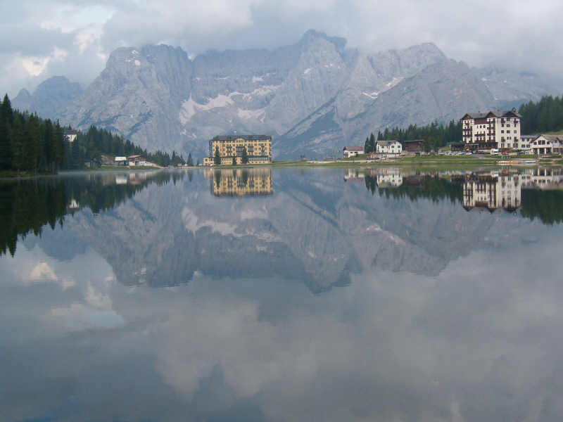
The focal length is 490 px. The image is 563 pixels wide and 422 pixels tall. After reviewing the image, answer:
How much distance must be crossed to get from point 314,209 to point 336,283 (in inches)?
1011

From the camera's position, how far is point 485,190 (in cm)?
5522

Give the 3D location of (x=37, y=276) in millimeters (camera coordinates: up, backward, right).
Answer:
(-2631, -19656, -9750)

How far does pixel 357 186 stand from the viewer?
71.9 metres

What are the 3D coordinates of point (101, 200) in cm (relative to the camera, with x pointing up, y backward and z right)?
(112, -5378, -1967)

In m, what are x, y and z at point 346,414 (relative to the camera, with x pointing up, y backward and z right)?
(-3.57, -8.61, 1.14)

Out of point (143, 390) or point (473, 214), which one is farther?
point (473, 214)

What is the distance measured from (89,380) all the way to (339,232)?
2137 centimetres

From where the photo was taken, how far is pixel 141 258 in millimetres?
23188

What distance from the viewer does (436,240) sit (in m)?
25.3

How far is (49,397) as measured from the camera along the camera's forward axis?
949 cm

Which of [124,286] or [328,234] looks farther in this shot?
[328,234]

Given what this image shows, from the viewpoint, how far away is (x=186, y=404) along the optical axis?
9.15m

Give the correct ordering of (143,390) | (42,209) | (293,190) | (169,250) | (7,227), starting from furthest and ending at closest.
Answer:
(293,190)
(42,209)
(7,227)
(169,250)
(143,390)

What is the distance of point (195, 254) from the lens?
23.7 metres

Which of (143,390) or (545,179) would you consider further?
(545,179)

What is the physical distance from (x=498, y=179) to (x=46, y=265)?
226 ft

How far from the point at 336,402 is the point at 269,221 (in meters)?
27.1

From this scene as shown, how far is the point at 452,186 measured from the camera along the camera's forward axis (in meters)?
61.8

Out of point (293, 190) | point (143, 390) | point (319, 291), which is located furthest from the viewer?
point (293, 190)

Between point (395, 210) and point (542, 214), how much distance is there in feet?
33.8

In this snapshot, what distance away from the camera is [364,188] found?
66.4 metres

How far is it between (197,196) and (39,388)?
173 ft
